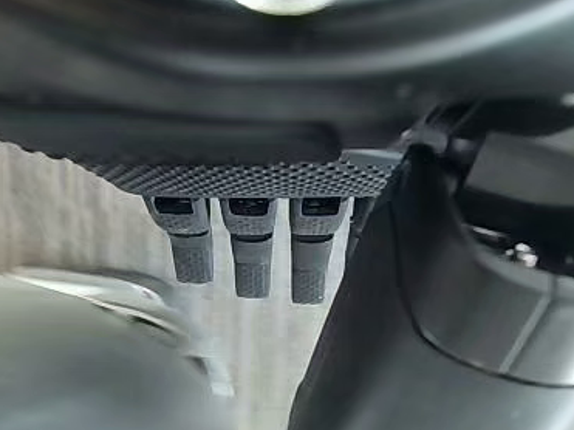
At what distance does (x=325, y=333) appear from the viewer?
69mm

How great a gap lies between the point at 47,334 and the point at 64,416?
2.7cm

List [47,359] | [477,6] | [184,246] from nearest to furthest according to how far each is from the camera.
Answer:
[477,6] < [47,359] < [184,246]

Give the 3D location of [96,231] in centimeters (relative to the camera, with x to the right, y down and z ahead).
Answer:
(-24.7, 2.2, 61.0)

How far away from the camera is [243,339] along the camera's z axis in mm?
580

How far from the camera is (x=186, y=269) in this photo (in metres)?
0.175

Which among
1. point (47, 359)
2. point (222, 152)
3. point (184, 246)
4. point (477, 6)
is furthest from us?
point (184, 246)

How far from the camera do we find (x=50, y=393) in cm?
11.2

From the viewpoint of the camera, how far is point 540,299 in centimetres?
4.9

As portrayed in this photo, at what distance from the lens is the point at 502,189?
5.6 centimetres

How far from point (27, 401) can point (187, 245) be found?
6.6 cm

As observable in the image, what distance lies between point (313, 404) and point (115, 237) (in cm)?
59.3

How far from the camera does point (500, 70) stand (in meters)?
0.050

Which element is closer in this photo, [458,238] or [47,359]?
[458,238]

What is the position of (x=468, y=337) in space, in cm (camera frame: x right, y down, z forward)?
(2.0, 1.4, 5.1)

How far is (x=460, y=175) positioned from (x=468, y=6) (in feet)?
0.058

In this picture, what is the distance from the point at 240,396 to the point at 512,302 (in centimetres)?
58.5

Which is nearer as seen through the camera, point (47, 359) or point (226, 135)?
point (226, 135)

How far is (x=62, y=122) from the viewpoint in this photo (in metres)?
0.060

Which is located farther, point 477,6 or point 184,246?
point 184,246

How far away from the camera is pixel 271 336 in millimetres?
589

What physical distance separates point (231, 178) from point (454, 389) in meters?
0.060

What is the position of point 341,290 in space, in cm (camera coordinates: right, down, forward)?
(0.8, 1.1, 6.6)
